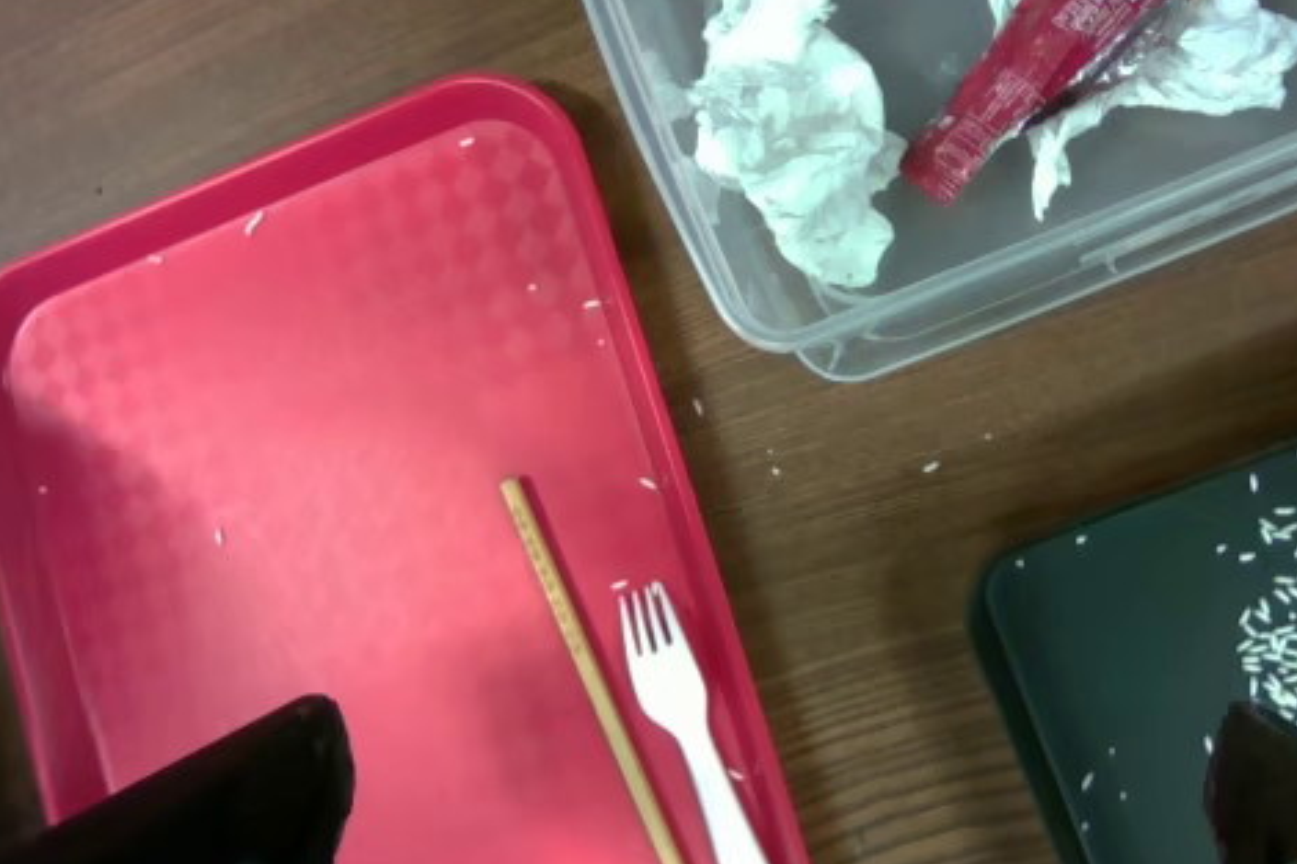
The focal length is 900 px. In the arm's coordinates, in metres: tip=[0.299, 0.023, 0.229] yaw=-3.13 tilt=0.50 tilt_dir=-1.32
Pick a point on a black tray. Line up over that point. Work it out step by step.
Black tray: pixel (1116, 641)
Where the gripper would land: (866, 547)
Gap right in the image: about 0.088 m
Gap up in the image: about -0.031 m
Image right, in the arm's axes = (cos(yaw), sin(yaw)) = (cos(-3.13), sin(-3.13)) = (-1.000, -0.012)
Image up, in the arm's axes = (-sin(yaw), cos(yaw)) = (0.012, -1.000)
Move = gap right * image right + gap up * image up = 0.088 * (-1.000, -0.012) + (-0.031) * (0.012, -1.000) = (-0.088, 0.030) m
Target = tip + move = (0.299, 0.023) + (-0.088, 0.030) = (0.211, 0.053) m
Length of the move = sqrt((-0.088)^2 + 0.030^2) = 0.093 m
Already lined up (within 0.02 m)? 0.093 >= 0.02, so no
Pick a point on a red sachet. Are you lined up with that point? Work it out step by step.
Red sachet: pixel (1063, 31)
Where the gripper would land: (866, 547)
Gap right in the image: about 0.067 m
Gap up in the image: about 0.173 m
Image right, in the arm's axes = (cos(yaw), sin(yaw)) = (cos(-3.13), sin(-3.13)) = (-1.000, -0.012)
Image up, in the arm's axes = (-sin(yaw), cos(yaw)) = (0.012, -1.000)
Move = gap right * image right + gap up * image up = 0.067 * (-1.000, -0.012) + 0.173 * (0.012, -1.000) = (-0.065, -0.174) m
Target = tip + move = (0.299, 0.023) + (-0.065, -0.174) = (0.234, -0.151) m
Length of the move = sqrt((-0.065)^2 + (-0.174)^2) = 0.186 m
Lined up (within 0.02 m)? 0.186 >= 0.02, so no
